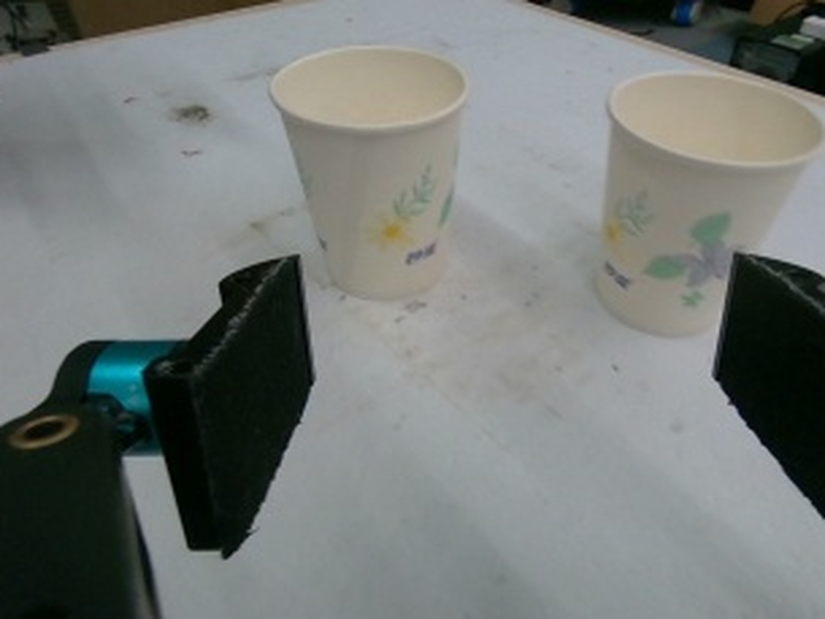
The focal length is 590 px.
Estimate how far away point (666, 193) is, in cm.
18.7
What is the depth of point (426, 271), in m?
0.241
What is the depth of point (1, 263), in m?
0.259
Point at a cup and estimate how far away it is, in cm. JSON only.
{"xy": [718, 141], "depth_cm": 22.9}
